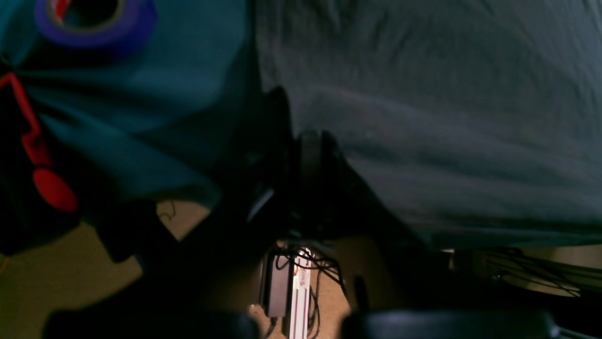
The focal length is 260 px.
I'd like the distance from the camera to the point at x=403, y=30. The depth is 6.7 inches.
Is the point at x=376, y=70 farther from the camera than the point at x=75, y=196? yep
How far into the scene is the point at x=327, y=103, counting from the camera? It's about 6.0 inches away.
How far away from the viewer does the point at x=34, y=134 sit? Approximately 4.5 inches.
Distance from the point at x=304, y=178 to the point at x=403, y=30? I get 5.3 inches.
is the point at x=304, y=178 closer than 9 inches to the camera yep
